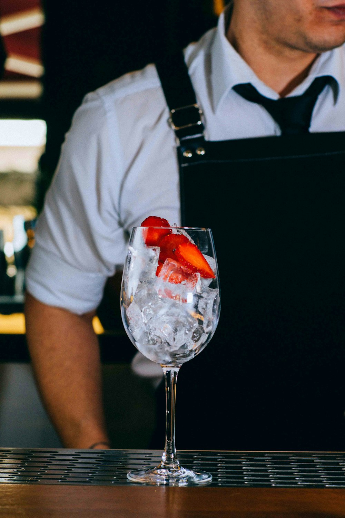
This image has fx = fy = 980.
Operator: What's the distance from my viewpoint to the shirt sleeve at x=81, y=215? Tell me briefly.
Robot: Estimated at 1.32 metres.
Operator: Before I do anything, I need to know how wide the wine glass at x=170, y=319 is. Tell me briefly.
Robot: My estimate is 0.08 metres.
Operator: how long the metal strap buckle at x=190, y=124 is? Tell me briefly.
Robot: Around 0.04 metres long.
Operator: length the wine glass at x=170, y=319 please
Tell me briefly.
Robot: Estimated 0.22 metres.
Operator: what is distance of the wine glass at x=170, y=319 to the camera
Tell me briefly.
Robot: The camera is 0.82 metres from the wine glass at x=170, y=319.
